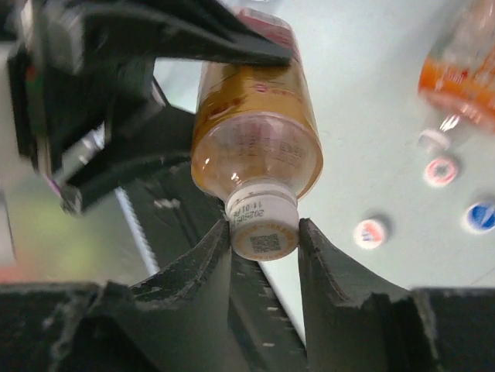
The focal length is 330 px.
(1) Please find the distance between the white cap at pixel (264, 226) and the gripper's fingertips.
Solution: 2.2 centimetres.
